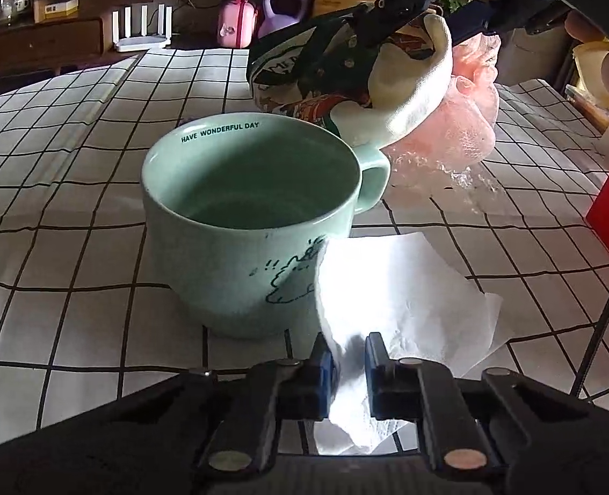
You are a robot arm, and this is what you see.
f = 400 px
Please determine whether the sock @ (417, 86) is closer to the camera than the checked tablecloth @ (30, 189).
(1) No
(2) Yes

(2)

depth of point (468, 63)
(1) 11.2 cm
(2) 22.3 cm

(2)

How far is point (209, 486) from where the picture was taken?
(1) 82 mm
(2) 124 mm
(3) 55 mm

(3)

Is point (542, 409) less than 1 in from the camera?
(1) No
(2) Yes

(1)

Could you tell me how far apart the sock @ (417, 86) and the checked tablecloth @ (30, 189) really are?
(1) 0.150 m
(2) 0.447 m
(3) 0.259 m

(3)

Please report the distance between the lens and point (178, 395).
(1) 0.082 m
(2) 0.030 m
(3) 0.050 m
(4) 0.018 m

(1)

